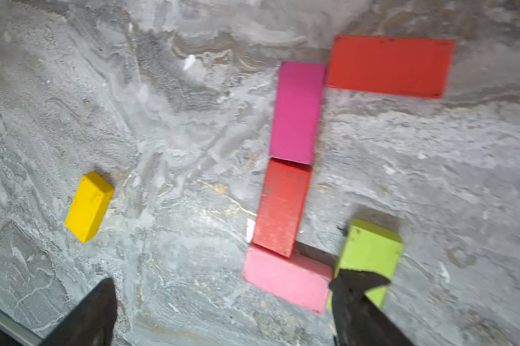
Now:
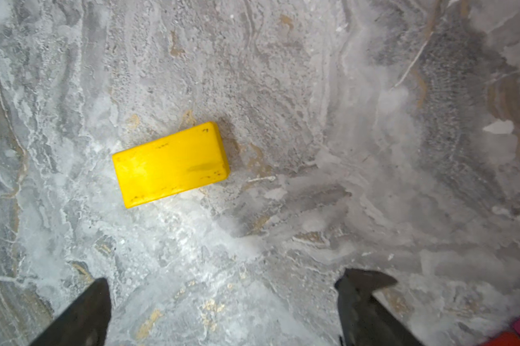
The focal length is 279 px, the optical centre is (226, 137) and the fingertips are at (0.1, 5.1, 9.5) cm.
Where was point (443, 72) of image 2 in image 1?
[150, 61]
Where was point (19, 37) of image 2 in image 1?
[15, 202]
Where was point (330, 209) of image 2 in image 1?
[160, 168]
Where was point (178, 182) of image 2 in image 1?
[94, 212]
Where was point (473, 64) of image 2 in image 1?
[157, 46]
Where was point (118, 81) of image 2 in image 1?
[54, 187]
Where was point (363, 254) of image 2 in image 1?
[188, 176]
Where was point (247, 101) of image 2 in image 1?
[98, 150]
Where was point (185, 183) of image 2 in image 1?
[93, 211]
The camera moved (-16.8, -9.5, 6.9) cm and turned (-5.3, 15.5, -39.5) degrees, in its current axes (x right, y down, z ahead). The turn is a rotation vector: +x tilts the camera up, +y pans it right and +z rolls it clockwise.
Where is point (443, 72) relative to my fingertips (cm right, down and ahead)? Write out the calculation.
In image 1: (150, 61)
Lens distortion: small
Without the rotation = (150, 61) rotated by (5.3, -15.5, 39.5) degrees = (150, -36)
Shift in x = 150 - 443 = -293 px
Pixels from centre = 150 - 226 = -76 px
Depth = (focal length × move right - pixels from centre × move ahead) / shift = (279 × (-16.8) - (-76) × 6.9) / (-293) = (-4687.2 - (-524.4)) / (-293) = -4162.8 / (-293) = 14.2 cm
Right of the camera ≈ 11.1 cm
Down from the camera ≈ -3.1 cm
From the fingertips = (right, down, depth) - fingertips = (11.1, -3.1, 14.2) - (0.1, 5.1, 9.5) = (11.0, -8.2, 4.7) cm
If I closed now, would that point be between the fingertips? no
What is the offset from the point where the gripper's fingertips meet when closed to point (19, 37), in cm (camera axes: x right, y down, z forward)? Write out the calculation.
In image 1: (15, 202)
Lens distortion: small
Without the rotation = (15, 202) rotated by (5.3, -15.5, 39.5) degrees = (-117, -34)
Shift in x = -117 - 19 = -136 px
Pixels from centre = -117 - 226 = -343 px
Depth = (focal length × move right - pixels from centre × move ahead) / shift = (279 × (-16.8) - (-343) × 6.9) / (-136) = (-4687.2 - (-2366.7)) / (-136) = -2320.5 / (-136) = 17.1 cm
Right of the camera ≈ -12.7 cm
Down from the camera ≈ -5.7 cm
From the fingertips = (right, down, depth) - fingertips = (-12.7, -5.7, 17.1) - (0.1, 5.1, 9.5) = (-12.8, -10.8, 7.6) cm
If I closed now, would that point be between the fingertips? no
